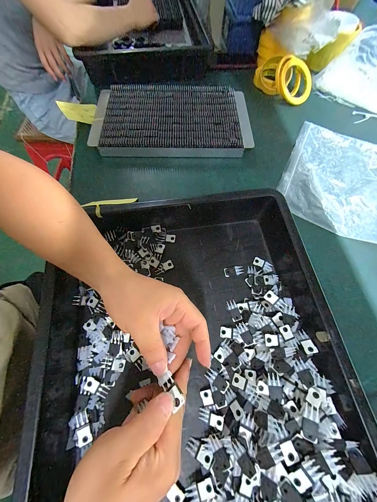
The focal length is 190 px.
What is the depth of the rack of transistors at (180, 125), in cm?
46.4
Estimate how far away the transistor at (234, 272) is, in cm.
33.3
